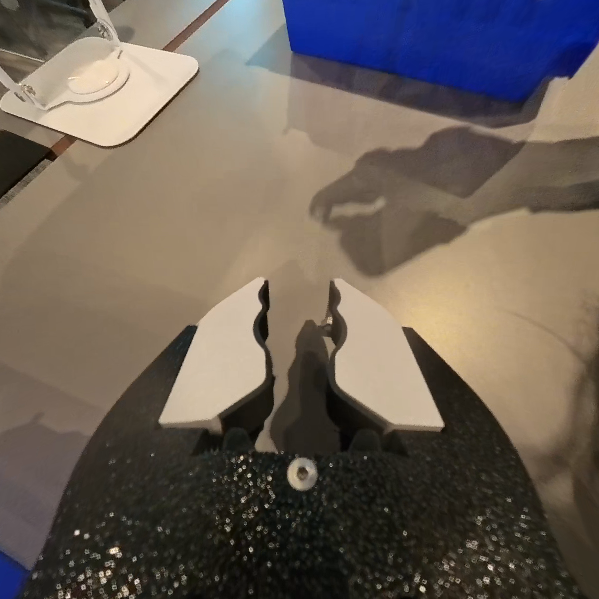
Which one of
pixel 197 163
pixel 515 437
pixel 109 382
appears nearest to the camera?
pixel 515 437

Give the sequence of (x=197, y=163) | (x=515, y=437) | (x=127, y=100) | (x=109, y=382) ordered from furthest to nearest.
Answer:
(x=127, y=100) > (x=197, y=163) > (x=109, y=382) > (x=515, y=437)

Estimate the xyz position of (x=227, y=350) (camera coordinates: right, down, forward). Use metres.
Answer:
(-0.024, 0.017, 0.083)

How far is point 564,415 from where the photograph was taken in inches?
5.81

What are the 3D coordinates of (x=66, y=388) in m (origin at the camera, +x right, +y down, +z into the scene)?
(-0.167, 0.064, 0.181)

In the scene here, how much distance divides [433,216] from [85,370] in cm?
29.4

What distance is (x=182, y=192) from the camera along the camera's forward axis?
242mm

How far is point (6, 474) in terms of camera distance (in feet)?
0.533

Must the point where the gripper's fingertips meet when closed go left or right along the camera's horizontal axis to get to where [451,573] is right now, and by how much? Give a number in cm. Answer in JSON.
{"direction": "right", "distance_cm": 2.3}

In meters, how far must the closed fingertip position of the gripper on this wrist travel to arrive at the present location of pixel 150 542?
0.117

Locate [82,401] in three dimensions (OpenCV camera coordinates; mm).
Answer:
(-152, 71, 176)

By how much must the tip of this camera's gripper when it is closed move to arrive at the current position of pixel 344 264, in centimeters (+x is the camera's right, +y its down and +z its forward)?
(3.5, -1.8, 5.5)

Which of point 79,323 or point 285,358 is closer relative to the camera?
point 285,358

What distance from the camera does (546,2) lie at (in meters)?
0.183

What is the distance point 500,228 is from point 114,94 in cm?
44.0

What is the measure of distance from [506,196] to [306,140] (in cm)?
18.6

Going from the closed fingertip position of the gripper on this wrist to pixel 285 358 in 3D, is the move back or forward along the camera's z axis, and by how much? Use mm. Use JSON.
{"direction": "forward", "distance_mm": 31}

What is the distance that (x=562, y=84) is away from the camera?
0.248 meters

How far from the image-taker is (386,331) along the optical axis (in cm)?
9.2

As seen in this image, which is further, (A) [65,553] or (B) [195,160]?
(B) [195,160]

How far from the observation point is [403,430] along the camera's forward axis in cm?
6.2

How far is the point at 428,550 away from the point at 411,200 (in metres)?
0.228

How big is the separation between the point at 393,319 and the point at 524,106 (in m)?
0.302

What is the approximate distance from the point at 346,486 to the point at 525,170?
289mm

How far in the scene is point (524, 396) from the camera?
0.153 meters

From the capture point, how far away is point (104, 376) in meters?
0.182

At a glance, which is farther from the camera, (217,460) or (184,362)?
(184,362)
